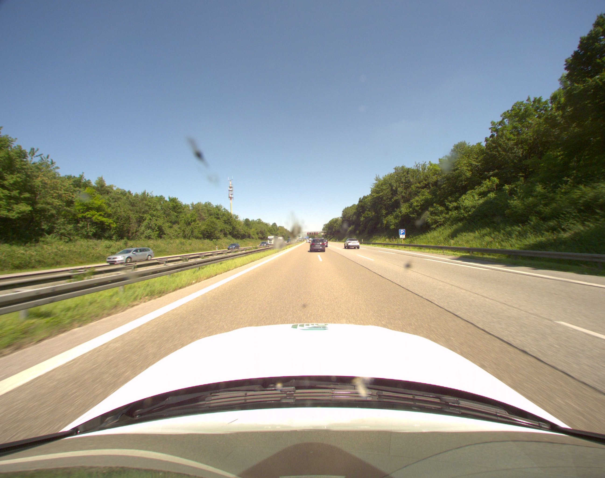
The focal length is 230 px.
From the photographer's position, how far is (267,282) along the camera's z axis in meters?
7.97

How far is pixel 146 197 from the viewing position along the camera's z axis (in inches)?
1874

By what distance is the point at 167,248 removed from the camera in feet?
143

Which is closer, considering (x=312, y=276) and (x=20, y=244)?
(x=312, y=276)

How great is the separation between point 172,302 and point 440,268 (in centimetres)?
1148

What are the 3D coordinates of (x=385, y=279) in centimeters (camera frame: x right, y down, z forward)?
(288, 152, 823)

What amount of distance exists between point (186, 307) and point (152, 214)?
169 feet

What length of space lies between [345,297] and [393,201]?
178 feet

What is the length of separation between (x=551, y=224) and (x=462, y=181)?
66.1ft

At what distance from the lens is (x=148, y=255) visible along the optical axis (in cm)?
2417

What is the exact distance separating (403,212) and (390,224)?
1015cm

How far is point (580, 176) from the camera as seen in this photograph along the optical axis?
18848 millimetres

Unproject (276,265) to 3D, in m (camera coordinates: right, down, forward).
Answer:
(-1.80, 1.63, 13.47)

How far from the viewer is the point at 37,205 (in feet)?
84.9

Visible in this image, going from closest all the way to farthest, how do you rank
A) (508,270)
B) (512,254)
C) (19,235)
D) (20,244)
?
1. (508,270)
2. (512,254)
3. (20,244)
4. (19,235)

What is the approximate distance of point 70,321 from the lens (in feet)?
13.2

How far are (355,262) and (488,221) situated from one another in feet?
64.3

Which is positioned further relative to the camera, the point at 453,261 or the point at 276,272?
the point at 453,261

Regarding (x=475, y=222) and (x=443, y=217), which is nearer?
(x=475, y=222)

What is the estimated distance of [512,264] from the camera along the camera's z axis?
40.8ft

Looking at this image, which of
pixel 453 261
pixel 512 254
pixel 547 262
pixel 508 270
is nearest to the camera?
pixel 508 270

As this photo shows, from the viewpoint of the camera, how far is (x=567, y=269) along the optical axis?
1031 centimetres

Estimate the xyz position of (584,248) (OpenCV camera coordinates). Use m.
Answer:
(15.88, 0.59, 12.94)
